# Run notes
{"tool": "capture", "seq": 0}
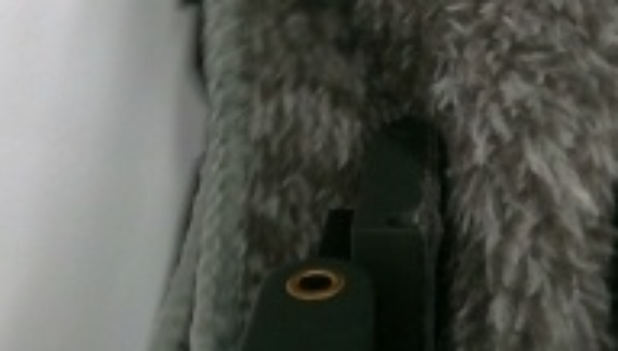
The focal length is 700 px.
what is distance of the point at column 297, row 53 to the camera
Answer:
About 3.7 inches.
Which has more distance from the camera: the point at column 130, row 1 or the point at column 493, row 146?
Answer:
The point at column 130, row 1.
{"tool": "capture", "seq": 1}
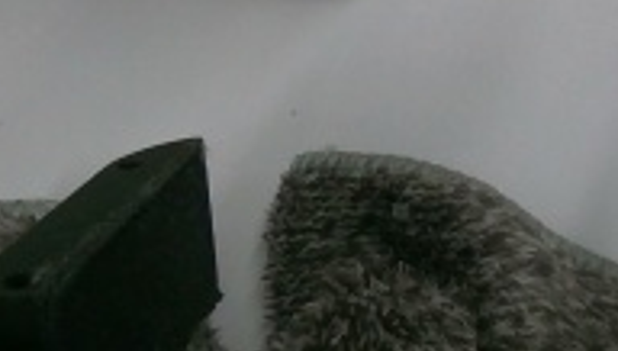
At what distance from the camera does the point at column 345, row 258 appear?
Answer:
About 6.5 inches.
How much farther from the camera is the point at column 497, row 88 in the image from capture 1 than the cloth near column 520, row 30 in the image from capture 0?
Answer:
4.1 inches.
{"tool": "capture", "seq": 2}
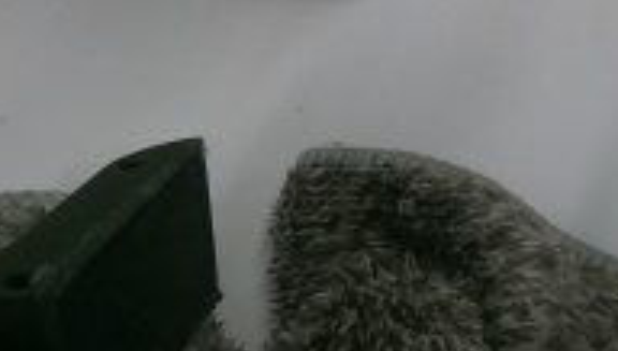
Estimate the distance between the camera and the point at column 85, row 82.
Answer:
About 8.2 inches.
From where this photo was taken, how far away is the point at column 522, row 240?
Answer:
About 5.5 inches.
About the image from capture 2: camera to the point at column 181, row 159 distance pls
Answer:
About 3.6 inches.
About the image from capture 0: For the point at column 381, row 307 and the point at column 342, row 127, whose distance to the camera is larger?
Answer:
The point at column 342, row 127.
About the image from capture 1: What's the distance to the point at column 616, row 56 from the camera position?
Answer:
About 7.0 inches.
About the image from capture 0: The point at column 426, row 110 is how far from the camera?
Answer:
About 3.4 inches.
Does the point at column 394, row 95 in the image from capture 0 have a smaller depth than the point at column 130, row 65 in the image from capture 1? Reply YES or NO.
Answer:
YES.
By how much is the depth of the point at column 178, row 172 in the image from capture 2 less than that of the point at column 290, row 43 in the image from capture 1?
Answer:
4.3 inches.
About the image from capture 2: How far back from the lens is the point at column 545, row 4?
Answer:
About 7.5 inches.
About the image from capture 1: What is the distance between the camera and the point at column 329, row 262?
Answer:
About 6.5 inches.
